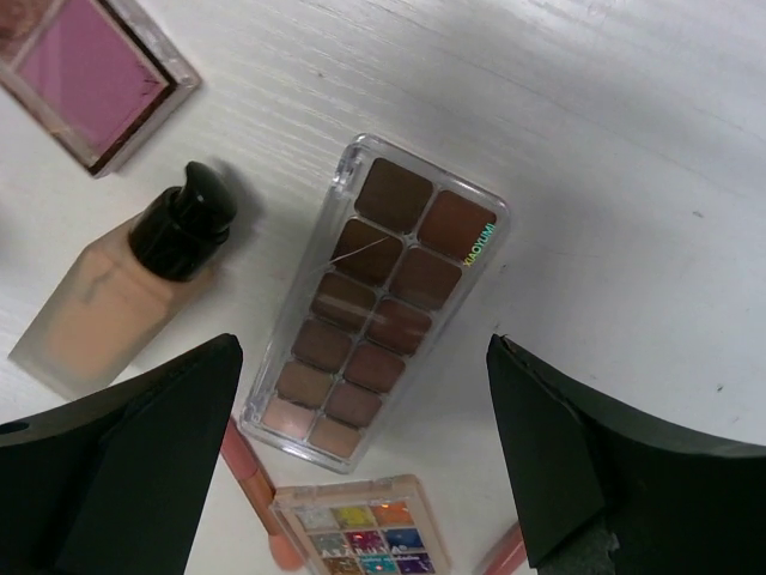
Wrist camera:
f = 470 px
the foundation bottle at (137,276) lateral offset: 6.7 cm left.
the multicolour palette at (363,527) left-right offset: 0.3 cm left.
distance from fingertips to the pink palette at (78,65): 11.6 cm.
